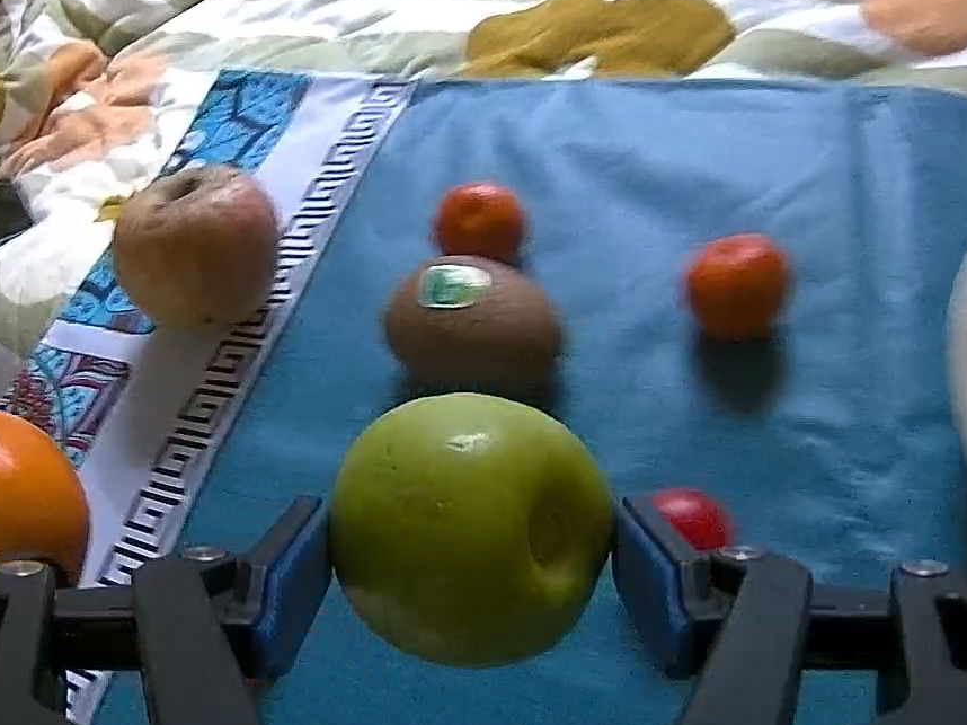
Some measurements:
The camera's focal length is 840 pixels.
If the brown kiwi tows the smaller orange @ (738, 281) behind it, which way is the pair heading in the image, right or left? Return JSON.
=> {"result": "left"}
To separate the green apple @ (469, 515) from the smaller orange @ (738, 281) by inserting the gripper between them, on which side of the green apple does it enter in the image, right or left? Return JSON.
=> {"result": "right"}
